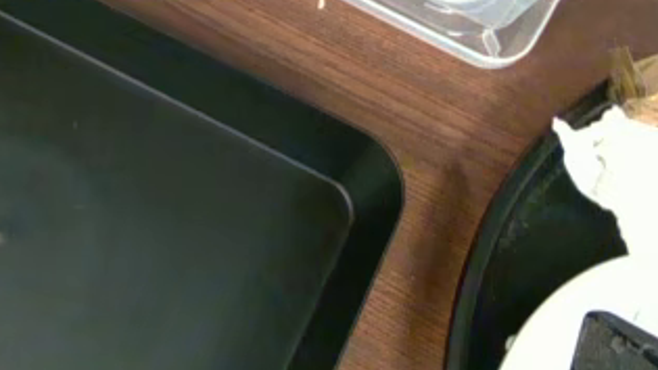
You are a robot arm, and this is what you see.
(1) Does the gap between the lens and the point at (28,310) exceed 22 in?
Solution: No.
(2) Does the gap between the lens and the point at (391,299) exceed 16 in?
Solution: No.
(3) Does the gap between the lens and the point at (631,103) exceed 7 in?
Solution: Yes.
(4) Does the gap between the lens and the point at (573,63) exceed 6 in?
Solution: Yes.
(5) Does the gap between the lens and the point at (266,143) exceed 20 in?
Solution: No.
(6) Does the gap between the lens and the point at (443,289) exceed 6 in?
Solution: Yes.
